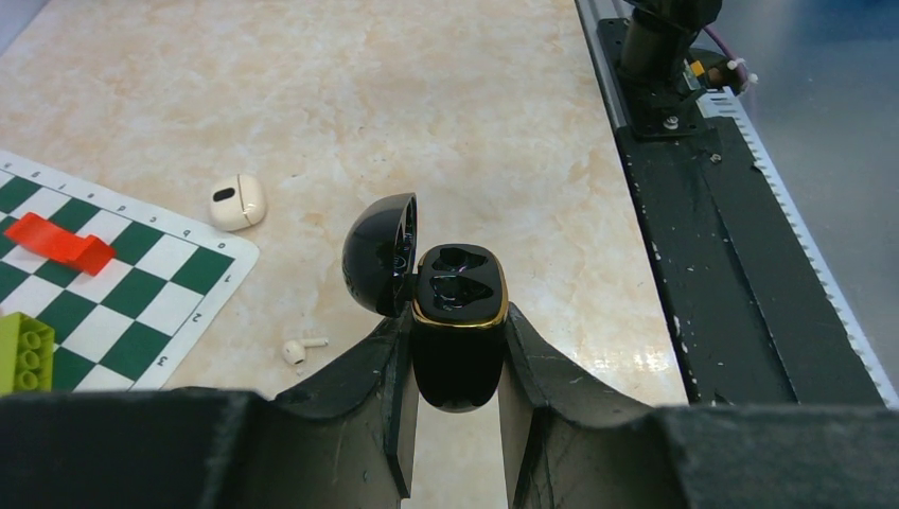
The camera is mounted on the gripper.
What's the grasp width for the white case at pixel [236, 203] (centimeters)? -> Roughly 4.5 centimeters.
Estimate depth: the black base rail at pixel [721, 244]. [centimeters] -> Its depth is about 36.7 centimeters.
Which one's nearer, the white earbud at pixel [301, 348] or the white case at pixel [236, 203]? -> That's the white earbud.
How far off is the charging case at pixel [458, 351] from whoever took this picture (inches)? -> Roughly 3.9 inches from the viewpoint.
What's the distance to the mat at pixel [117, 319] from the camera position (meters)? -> That's 0.346 meters.
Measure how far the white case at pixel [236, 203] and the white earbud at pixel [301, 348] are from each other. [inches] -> About 5.6 inches apart.
